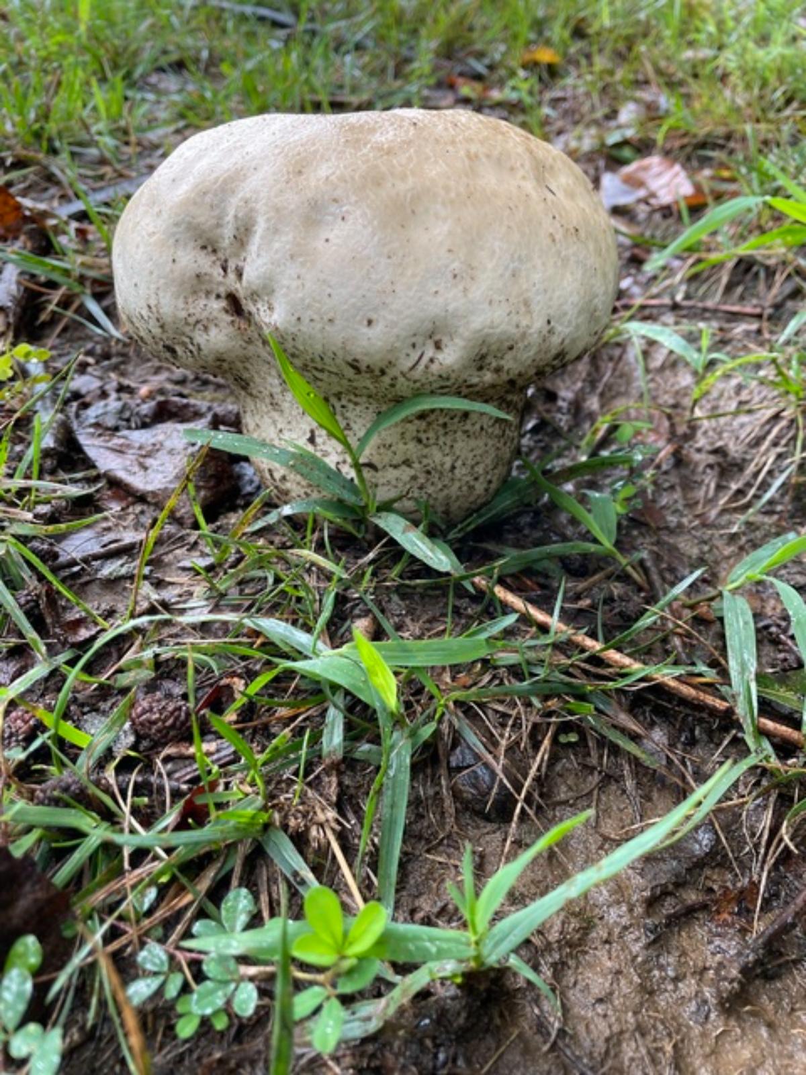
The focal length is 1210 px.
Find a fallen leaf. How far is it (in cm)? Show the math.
Location: (647, 184)
Edges: (600, 187), (690, 180)
Size in pixels = sqrt((690 - 600)**2 + (187 - 180)**2) = 90 px
Actual size ~ 3.4 cm
Distance = focal length * actual size / size in pixels = 1210 * 3.4 / 90 = 45.7 cm
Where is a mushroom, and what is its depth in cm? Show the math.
Location: (371, 281)
Edges: (117, 246), (607, 315)
Size in pixels = sqrt((607 - 117)**2 + (315 - 246)**2) = 495 px
Actual size ~ 10.7 cm
Distance = focal length * actual size / size in pixels = 1210 * 10.7 / 495 = 26.2 cm
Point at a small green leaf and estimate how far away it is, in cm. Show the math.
Location: (741, 662)
Edges: (733, 594), (753, 750)
Size in pixels = sqrt((753 - 733)**2 + (750 - 594)**2) = 157 px
Actual size ~ 3.5 cm
Distance = focal length * actual size / size in pixels = 1210 * 3.5 / 157 = 27.0 cm
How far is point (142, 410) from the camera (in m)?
0.340
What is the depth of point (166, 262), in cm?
26.8
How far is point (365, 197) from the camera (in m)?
0.248
